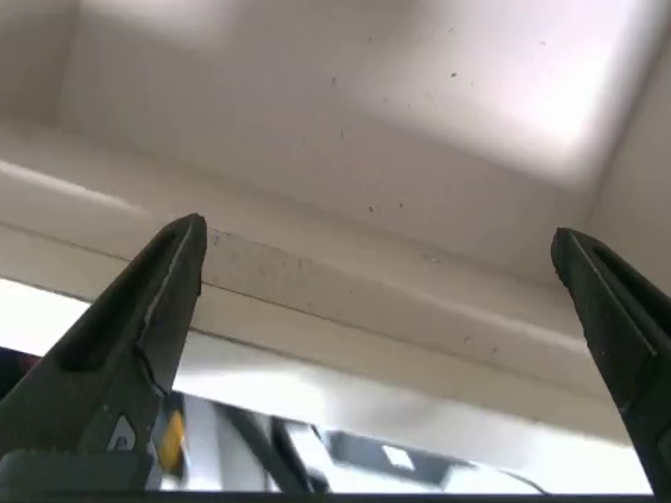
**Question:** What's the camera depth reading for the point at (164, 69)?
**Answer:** Approximately 25.0 cm.

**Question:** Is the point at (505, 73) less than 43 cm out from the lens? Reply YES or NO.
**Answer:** YES

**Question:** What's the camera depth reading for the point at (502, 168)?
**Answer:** About 27.4 cm from the camera.

